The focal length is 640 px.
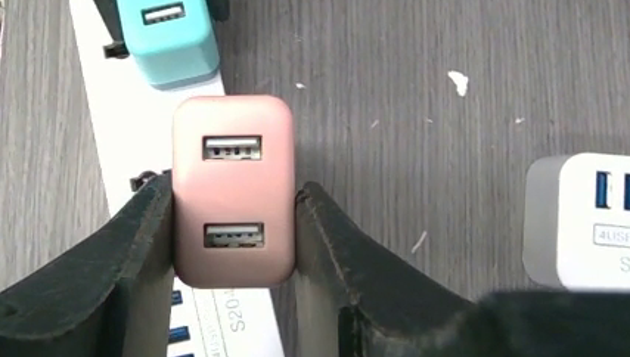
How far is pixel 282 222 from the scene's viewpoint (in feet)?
0.431

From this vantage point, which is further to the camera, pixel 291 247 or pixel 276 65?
pixel 276 65

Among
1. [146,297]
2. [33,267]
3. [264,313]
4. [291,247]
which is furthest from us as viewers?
[33,267]

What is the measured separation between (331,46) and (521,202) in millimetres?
95

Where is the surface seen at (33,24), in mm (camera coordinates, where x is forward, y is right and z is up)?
(253, -119, 65)

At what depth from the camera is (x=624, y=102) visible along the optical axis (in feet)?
0.851

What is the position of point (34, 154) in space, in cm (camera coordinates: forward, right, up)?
(25.2, -11.5, 1.0)

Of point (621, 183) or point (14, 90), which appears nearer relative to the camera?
point (621, 183)

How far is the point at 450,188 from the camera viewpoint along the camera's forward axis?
0.842 feet

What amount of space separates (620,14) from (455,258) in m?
0.117

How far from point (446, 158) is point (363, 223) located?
0.041m

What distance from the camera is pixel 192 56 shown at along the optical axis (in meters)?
0.186

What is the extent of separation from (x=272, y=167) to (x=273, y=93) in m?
0.130

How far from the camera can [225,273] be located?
13.1cm

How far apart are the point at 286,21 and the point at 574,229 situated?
13.0 cm

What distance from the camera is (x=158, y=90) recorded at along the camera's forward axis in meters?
0.224

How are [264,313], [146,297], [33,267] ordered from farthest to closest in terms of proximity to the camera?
[33,267] → [264,313] → [146,297]

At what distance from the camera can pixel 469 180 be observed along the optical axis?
25.7cm

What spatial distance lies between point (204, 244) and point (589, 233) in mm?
149

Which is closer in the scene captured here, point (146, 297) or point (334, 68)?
point (146, 297)

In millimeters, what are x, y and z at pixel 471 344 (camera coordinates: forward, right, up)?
(38, 9, -9)

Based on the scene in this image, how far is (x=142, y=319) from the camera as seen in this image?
3.31 inches

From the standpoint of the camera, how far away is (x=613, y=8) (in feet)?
0.855
